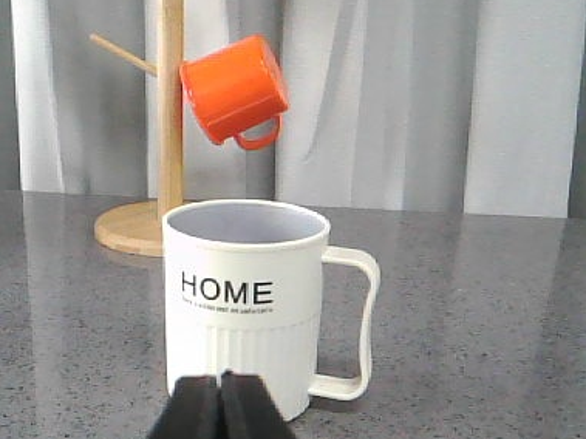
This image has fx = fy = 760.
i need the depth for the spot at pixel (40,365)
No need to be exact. Roughly 42 centimeters
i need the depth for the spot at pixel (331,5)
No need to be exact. Roughly 72 centimeters
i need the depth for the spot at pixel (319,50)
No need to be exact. Roughly 73 centimeters
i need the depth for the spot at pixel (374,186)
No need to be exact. Roughly 78 centimeters
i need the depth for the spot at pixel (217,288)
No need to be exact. Roughly 34 centimeters
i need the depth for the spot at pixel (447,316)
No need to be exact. Roughly 52 centimeters
